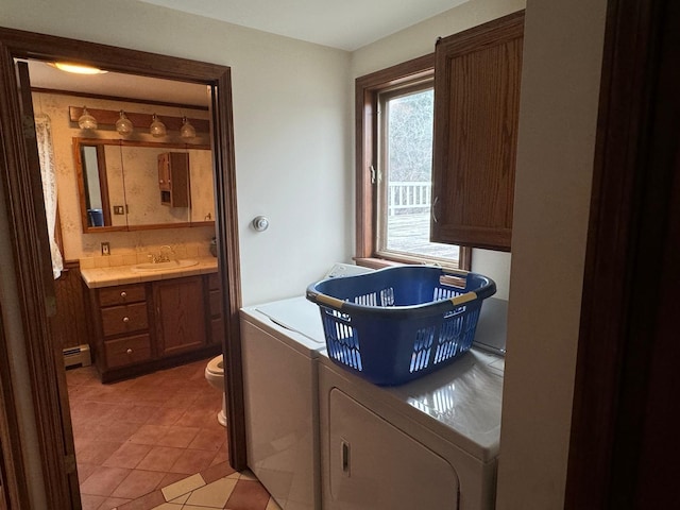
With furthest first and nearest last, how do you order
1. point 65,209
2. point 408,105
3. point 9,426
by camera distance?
point 65,209 → point 408,105 → point 9,426

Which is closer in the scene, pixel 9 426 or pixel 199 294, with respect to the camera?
pixel 9 426

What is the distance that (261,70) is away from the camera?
2.04 metres

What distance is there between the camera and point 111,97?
333 cm

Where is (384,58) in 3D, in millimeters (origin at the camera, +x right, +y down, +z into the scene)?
(237, -1054, 2145)

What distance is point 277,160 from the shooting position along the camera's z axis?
7.04 ft

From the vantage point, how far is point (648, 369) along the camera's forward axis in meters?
0.57

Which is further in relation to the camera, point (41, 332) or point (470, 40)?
point (41, 332)

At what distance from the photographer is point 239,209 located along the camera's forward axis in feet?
6.71

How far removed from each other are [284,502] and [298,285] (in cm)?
109

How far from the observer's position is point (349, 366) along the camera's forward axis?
4.47 ft

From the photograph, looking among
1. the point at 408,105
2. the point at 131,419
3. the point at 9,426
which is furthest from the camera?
the point at 131,419

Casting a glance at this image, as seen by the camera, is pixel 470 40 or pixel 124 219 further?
pixel 124 219

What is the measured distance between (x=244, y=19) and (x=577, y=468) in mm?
2088

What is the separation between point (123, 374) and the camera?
10.6ft

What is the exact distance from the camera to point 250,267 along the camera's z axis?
2133 millimetres

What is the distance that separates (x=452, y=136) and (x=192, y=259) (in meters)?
2.98

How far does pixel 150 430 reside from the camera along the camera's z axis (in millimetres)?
2568

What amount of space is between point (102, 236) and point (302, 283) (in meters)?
2.11

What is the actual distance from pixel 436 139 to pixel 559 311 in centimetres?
97

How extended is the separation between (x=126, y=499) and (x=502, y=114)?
94.9 inches

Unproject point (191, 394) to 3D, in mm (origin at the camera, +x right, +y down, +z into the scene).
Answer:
(-1119, 1055, 3010)

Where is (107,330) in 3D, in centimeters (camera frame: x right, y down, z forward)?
(-178, 58, 306)
